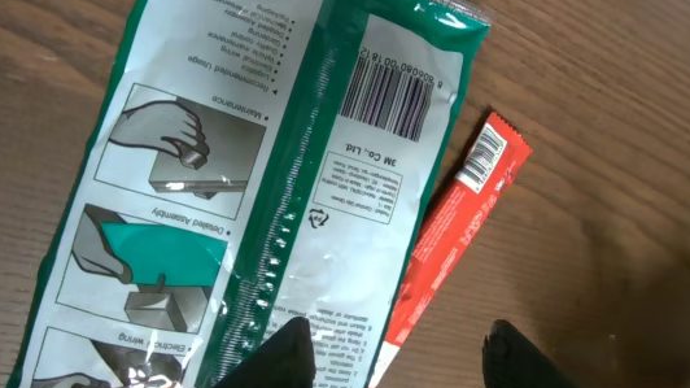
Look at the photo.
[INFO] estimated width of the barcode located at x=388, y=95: 37 millimetres.
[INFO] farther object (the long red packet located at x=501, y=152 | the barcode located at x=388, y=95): The long red packet.
